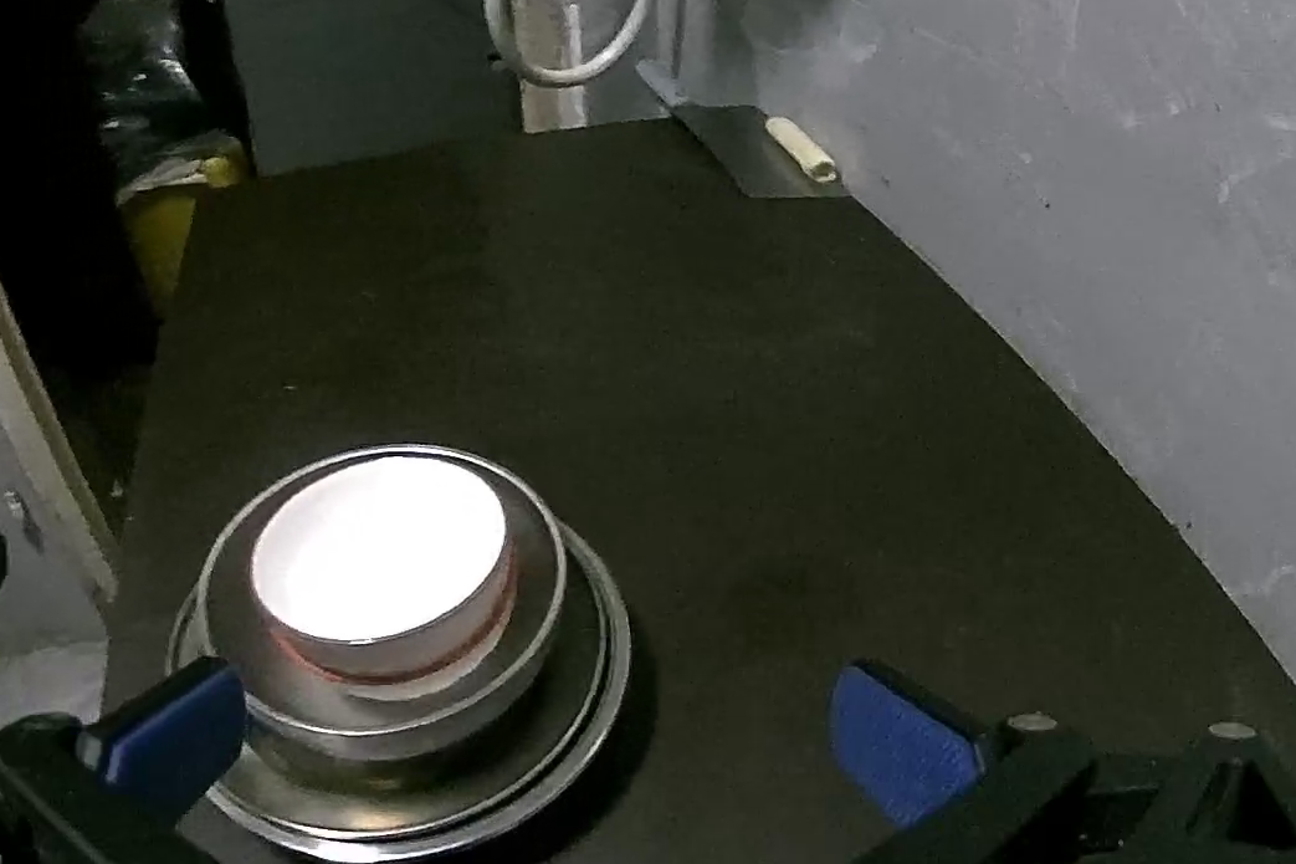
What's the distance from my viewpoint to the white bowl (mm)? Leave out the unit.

292

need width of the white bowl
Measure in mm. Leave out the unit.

84

